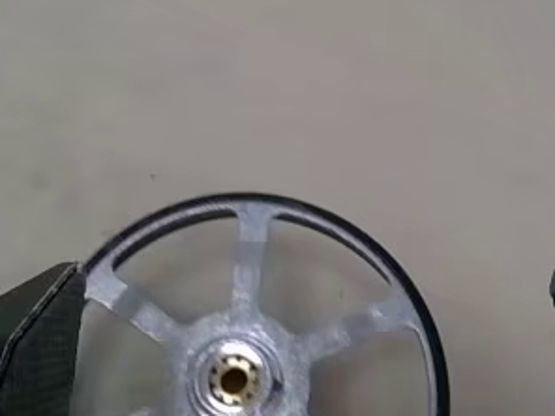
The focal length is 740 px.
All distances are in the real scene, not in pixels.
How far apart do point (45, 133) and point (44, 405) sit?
10.4cm

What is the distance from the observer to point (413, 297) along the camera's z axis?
5.37 inches

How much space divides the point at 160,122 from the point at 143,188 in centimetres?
2.4

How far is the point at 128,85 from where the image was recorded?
0.634 ft

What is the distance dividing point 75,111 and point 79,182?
0.083 ft

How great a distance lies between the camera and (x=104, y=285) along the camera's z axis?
0.480 ft

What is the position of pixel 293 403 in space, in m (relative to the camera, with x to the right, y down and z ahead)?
(0.003, 0.033, 0.128)

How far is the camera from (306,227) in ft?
0.514

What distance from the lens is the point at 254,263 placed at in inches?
5.88

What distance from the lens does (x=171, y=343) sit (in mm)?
136

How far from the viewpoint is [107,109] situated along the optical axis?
7.30 inches

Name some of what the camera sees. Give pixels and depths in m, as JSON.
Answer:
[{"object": "spoked rotor", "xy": [244, 398], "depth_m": 0.129}]

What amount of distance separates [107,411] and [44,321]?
5.3 centimetres

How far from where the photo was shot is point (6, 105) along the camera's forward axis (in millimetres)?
180

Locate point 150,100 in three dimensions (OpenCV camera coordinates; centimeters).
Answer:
(-3.3, -2.8, 19.0)
